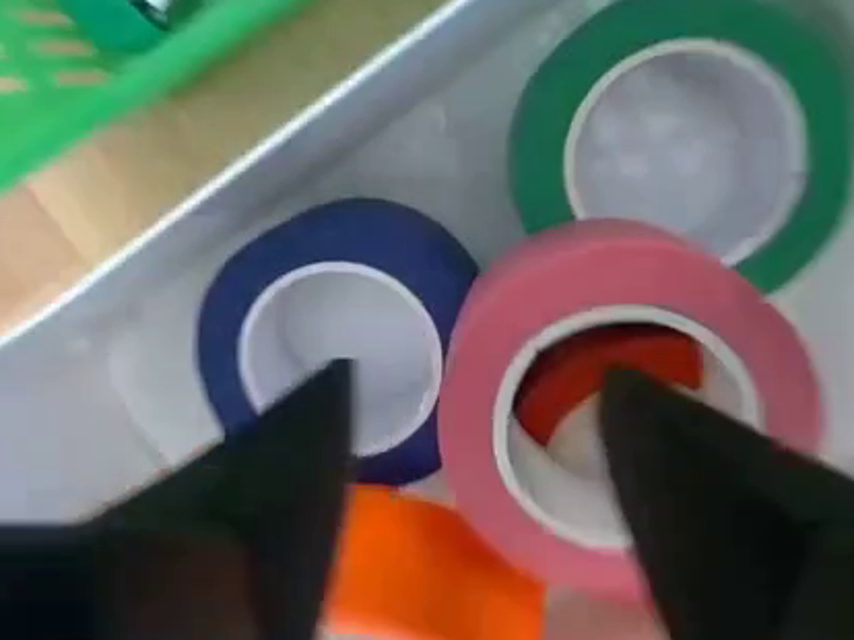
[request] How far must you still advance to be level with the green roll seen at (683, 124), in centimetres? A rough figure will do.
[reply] 3 centimetres
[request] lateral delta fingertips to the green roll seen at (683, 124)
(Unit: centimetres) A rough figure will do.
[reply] Right by 4 centimetres
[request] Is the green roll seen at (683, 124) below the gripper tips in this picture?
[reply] No
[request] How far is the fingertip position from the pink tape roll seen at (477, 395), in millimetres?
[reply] 2 millimetres
